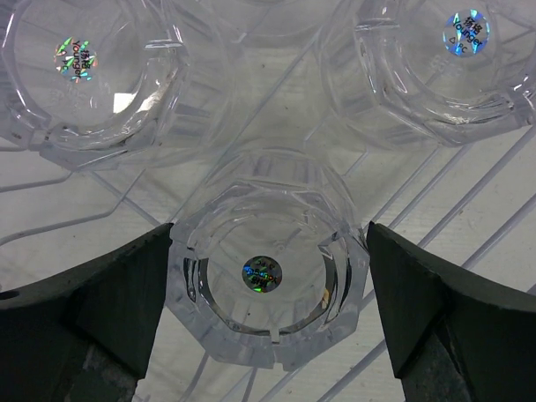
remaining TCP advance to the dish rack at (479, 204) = 5.8 cm
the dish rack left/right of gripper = Right
